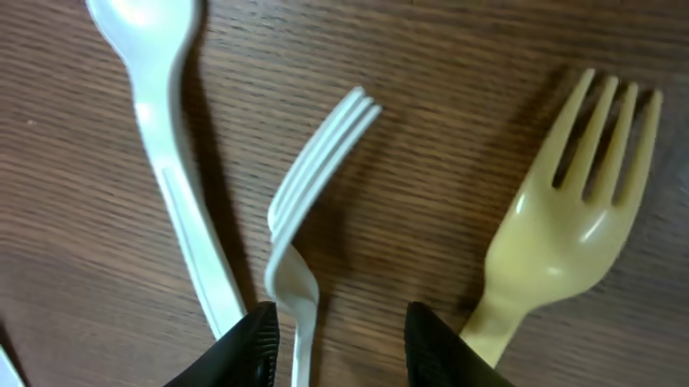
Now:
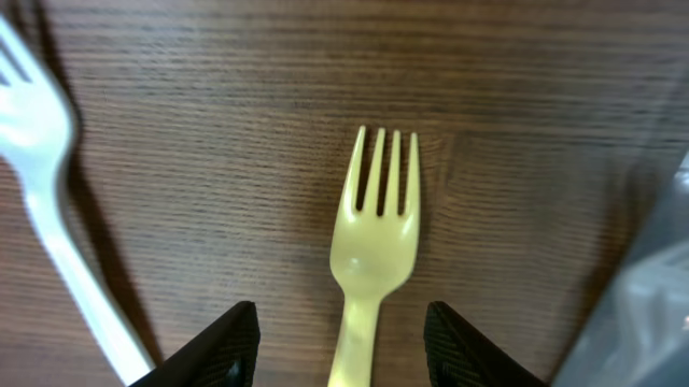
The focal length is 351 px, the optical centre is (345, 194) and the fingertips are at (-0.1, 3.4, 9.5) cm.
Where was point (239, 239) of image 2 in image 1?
[366, 199]
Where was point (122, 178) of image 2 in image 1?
[238, 98]
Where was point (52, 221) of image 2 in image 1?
[162, 140]
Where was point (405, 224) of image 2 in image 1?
[616, 218]
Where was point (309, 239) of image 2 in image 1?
[457, 215]
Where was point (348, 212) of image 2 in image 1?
[537, 188]
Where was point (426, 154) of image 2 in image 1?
[665, 125]
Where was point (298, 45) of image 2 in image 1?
out of view
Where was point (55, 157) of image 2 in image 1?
[168, 64]
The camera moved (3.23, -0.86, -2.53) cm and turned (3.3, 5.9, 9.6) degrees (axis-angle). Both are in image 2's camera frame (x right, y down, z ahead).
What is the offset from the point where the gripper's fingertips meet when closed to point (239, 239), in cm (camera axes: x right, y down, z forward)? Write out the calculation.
Match in image 1: (366, 199)
Lens distortion: small
Without the rotation = (366, 199) rotated by (-3.3, -5.9, -9.6) degrees = (332, 219)
Shift in x = 332 - 239 = 93 px
Pixels from centre = 332 - 345 = -13 px
Depth = (focal length · move right - pixels from centre · move ahead) / shift = (351 · 3.23 - (-13) · (-2.53)) / 93 = (1133.73 - 32.89) / 93 = 1100.84 / 93 = 11.8 cm
Right of the camera = (x - centre x) · depth / focal length = (239 - 345) · 11.8 / 351 = -3.6 cm
Down from the camera = (y - centre y) · depth / focal length = (239 - 194) · 11.8 / 351 = 1.5 cm
From the fingertips = (right, down, depth) - fingertips = (-3.6, 1.5, 11.8) - (-0.1, 3.4, 9.5) = (-3.5, -1.9, 2.3) cm
Between the fingers? no
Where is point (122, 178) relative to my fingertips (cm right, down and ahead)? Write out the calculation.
Match in image 1: (238, 98)
Lens distortion: small
Without the rotation = (238, 98) rotated by (-3.3, -5.9, -9.6) degrees = (185, 139)
Shift in x = 185 - 122 = 63 px
Pixels from centre = 185 - 345 = -160 px
Depth = (focal length · move right - pixels from centre · move ahead) / shift = (351 · 3.23 - (-160) · (-2.53)) / 63 = (1133.73 - 404.8) / 63 = 728.93 / 63 = 11.6 cm
Right of the camera = (x - centre x) · depth / focal length = (122 - 345) · 11.6 / 351 = -7.4 cm
Down from the camera = (y - centre y) · depth / focal length = (178 - 194) · 11.6 / 351 = -0.5 cm
From the fingertips = (right, down, depth) - fingertips = (-7.4, -0.5, 11.6) - (-0.1, 3.4, 9.5) = (-7.3, -3.9, 2.1) cm
Between the fingers? no
